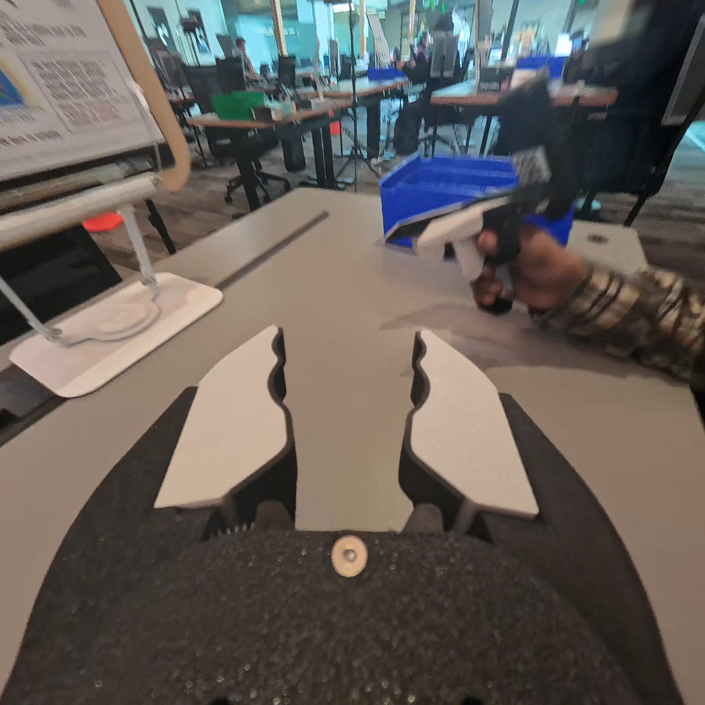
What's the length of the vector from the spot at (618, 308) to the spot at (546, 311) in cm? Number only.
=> 5.9
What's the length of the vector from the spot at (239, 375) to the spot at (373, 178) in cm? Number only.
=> 381.6
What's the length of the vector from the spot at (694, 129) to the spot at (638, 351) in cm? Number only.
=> 630.6
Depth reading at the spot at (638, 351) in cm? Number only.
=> 31.6
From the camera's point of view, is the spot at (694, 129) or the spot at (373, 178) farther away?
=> spot at (694, 129)
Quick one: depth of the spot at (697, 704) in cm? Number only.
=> 15.6
